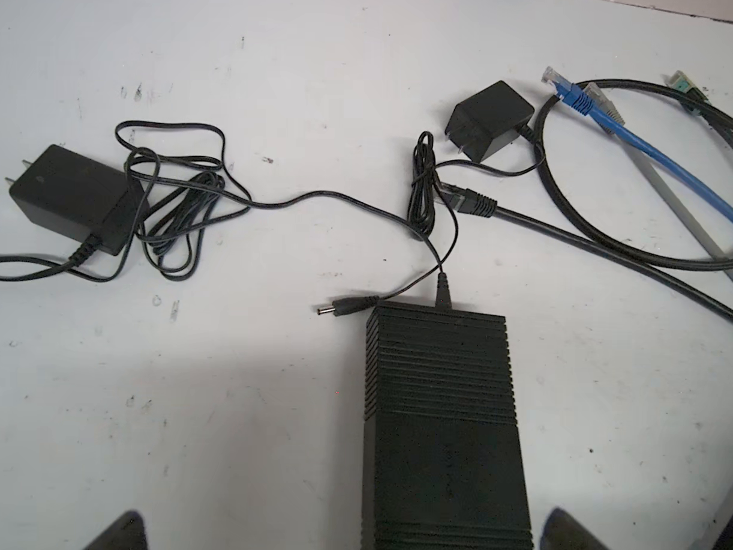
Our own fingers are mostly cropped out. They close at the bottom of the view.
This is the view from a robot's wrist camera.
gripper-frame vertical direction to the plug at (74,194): Up.
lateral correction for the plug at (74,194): Left.
